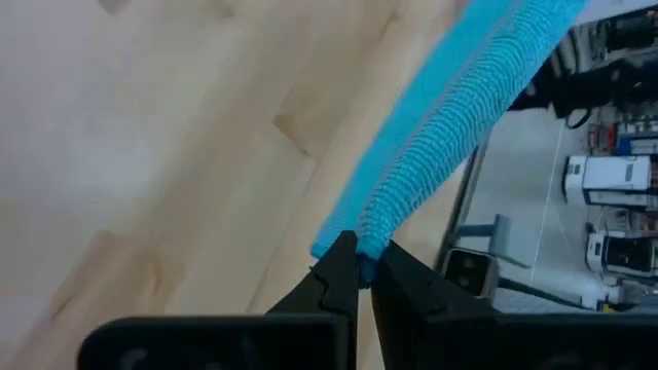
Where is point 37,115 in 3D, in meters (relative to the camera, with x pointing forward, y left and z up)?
(0.131, 0.117, 0.029)

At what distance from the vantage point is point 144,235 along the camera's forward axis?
0.161 meters

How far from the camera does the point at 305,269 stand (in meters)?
0.230

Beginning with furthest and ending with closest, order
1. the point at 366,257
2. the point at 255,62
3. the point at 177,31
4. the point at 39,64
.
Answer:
the point at 255,62
the point at 177,31
the point at 39,64
the point at 366,257

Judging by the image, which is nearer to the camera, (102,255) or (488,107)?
(488,107)

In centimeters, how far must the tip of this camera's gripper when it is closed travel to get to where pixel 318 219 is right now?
12.5

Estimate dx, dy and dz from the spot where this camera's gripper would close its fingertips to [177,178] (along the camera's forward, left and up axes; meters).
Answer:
(0.060, 0.089, 0.024)

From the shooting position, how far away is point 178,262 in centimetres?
17.2

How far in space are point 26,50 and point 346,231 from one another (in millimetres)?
142

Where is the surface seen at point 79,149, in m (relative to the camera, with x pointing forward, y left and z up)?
(0.141, 0.108, 0.017)

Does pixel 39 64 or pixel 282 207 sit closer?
pixel 39 64

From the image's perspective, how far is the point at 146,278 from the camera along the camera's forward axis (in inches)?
6.38

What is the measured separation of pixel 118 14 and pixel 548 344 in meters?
0.189

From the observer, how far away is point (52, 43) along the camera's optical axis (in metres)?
0.133

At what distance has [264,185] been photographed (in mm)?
204

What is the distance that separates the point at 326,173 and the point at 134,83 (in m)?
0.126

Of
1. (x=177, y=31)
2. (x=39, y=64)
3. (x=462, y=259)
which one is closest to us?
(x=39, y=64)

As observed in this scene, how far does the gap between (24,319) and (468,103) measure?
7.34 inches

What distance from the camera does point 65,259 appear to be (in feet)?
0.459

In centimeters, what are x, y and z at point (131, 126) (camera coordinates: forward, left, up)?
(15.4, 9.3, 2.9)

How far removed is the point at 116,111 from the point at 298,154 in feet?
0.341

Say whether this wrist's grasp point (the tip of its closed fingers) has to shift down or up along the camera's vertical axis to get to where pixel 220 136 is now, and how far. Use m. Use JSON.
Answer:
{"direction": "up", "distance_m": 0.048}

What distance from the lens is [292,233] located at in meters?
0.221

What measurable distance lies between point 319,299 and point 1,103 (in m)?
0.147

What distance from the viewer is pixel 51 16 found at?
0.133 meters

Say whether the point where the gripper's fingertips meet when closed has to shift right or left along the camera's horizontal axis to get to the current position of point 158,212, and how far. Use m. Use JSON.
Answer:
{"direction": "left", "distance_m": 0.096}

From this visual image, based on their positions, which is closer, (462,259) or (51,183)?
(51,183)
